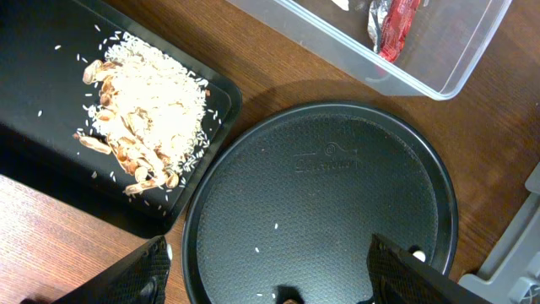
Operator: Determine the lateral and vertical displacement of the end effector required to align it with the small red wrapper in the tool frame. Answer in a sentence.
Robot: You'd go 5.8 inches right and 2.8 inches up.
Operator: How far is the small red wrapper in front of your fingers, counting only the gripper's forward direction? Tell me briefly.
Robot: Close to 10.9 inches.
